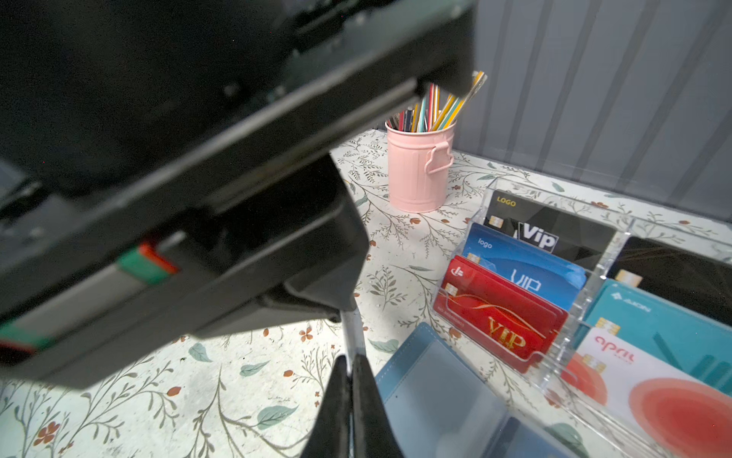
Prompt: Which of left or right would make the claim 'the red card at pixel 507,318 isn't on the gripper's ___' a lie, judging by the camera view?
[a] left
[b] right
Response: b

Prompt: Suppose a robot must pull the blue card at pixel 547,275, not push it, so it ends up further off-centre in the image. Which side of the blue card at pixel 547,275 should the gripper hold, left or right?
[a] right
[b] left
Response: a

